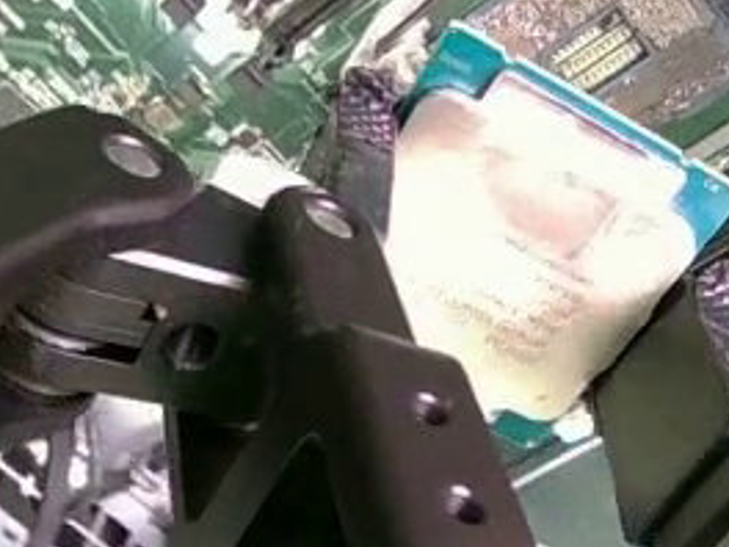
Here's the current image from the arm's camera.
the surface at (120, 42) distance to camera	260 mm.
the surface at (31, 167) depth from viewpoint	97 mm.
the surface at (73, 64) observed depth	264 mm.
the surface at (324, 490) or the surface at (653, 233) in front	The surface at (324, 490).
the surface at (454, 40) camera depth	135 mm.
the surface at (236, 142) depth from viewpoint	271 mm.
